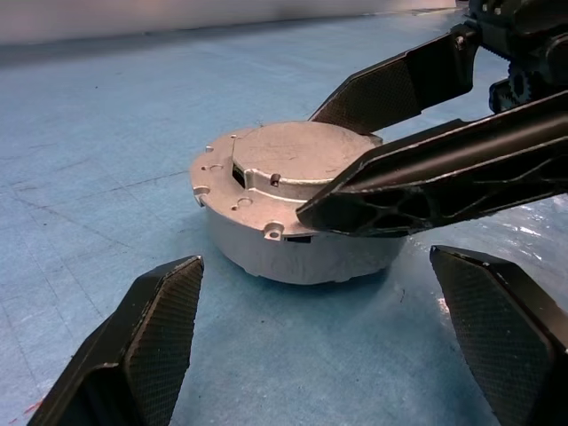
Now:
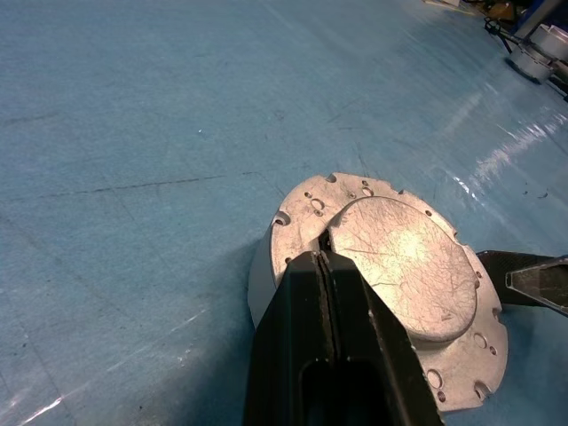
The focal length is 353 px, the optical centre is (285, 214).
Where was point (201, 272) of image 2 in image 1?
[184, 218]
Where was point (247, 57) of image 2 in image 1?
[231, 98]
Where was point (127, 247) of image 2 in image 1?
[131, 213]
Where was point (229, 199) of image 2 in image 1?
hidden
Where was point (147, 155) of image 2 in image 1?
[149, 166]
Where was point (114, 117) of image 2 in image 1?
[127, 152]
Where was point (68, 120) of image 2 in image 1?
[96, 160]
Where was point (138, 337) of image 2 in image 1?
[136, 256]
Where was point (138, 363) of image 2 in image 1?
[135, 269]
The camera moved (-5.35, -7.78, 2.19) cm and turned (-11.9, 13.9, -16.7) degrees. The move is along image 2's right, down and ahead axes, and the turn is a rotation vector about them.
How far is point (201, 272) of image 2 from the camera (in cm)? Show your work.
Same point in image 1: (184, 218)
Lens distortion: small
With the camera's turn undone = (184, 218) rotated by (11.9, -13.9, 16.7) degrees = (94, 93)
Disparity in y = 93 - 272 = -179 px
Pixels from centre = 93 - 214 = -121 px
Depth = (focal length · move down - pixels from centre · move ahead) / disparity = (353 · (-7.78) - (-121) · 2.19) / (-179) = (-2746.34 - (-264.99)) / (-179) = -2481.35 / (-179) = 13.9 cm
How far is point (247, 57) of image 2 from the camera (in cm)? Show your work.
Same point in image 1: (231, 98)
Lens distortion: small
With the camera's turn undone = (231, 98) rotated by (11.9, -13.9, 16.7) degrees = (183, -27)
Disparity in y = -27 - 57 = -84 px
Pixels from centre = -27 - 214 = -241 px
Depth = (focal length · move down - pixels from centre · move ahead) / disparity = (353 · (-7.78) - (-241) · 2.19) / (-84) = (-2746.34 - (-527.79)) / (-84) = -2218.55 / (-84) = 26.4 cm
